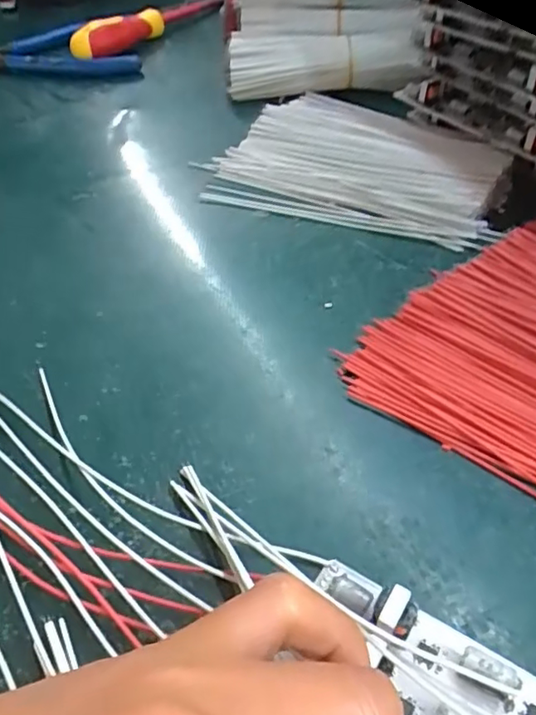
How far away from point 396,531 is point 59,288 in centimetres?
18.1

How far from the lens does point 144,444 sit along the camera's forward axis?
0.200 m

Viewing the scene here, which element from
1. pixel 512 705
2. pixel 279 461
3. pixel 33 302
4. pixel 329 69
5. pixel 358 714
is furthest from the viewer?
pixel 329 69

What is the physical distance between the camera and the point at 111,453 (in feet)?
0.649

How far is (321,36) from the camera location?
0.359 meters

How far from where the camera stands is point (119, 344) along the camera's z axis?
23.4 centimetres

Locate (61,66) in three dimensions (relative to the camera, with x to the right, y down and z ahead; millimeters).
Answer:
(-147, -206, 412)

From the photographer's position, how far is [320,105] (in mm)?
342

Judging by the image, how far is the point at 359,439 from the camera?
200 mm

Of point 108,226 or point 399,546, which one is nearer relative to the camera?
point 399,546

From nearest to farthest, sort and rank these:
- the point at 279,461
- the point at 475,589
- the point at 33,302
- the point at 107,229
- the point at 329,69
the point at 475,589, the point at 279,461, the point at 33,302, the point at 107,229, the point at 329,69

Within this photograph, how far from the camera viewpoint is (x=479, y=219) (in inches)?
10.46

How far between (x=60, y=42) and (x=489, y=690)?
45.5 cm

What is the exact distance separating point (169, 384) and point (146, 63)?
0.283 m

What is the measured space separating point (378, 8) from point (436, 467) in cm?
29.0

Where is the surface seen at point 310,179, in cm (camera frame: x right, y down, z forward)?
(2.2, -9.0, 29.3)

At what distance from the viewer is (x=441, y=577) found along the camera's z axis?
0.166m

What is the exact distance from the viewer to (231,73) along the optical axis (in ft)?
1.142

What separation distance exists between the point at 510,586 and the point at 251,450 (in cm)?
8.9

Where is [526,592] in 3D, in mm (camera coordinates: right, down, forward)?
(73, 66, 162)

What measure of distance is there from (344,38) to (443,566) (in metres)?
0.319

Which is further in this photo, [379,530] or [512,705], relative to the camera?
[379,530]

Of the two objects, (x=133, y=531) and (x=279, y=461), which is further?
(x=279, y=461)
